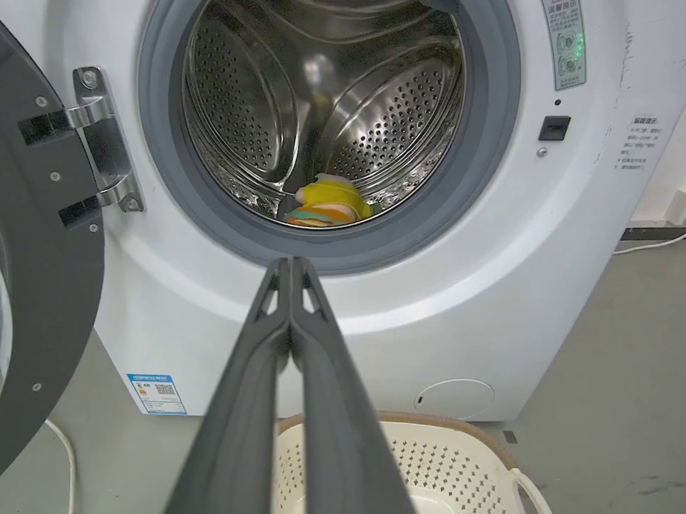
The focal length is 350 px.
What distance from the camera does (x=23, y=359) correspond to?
0.260m

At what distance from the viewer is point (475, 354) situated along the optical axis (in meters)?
0.476

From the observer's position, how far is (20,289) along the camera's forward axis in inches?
9.61

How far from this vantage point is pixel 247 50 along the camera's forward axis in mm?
572

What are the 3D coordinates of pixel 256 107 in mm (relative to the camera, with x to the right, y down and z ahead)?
(-163, -281, 632)

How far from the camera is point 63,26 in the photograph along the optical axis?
244 mm

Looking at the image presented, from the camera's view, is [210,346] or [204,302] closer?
[204,302]

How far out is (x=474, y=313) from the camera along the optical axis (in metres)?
0.429

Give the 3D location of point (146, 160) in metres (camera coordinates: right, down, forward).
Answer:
(-0.195, -0.095, 0.321)

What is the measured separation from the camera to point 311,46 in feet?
1.910

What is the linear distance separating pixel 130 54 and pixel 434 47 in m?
0.516

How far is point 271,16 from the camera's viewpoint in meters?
0.549

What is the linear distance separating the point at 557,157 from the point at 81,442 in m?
0.778

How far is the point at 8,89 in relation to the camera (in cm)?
20.5

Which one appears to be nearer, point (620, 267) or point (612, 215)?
point (612, 215)

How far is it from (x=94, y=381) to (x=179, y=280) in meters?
0.417

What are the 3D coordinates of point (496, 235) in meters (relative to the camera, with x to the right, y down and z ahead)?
(0.160, -0.022, 0.390)

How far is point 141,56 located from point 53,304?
0.230 metres

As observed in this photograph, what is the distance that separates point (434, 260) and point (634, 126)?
0.679ft

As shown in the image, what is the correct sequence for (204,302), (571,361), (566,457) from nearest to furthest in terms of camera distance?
(204,302) < (566,457) < (571,361)

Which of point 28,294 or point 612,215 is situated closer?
point 28,294

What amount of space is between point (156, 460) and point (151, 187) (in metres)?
0.448

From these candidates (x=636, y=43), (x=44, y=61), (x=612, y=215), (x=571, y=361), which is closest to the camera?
(x=44, y=61)
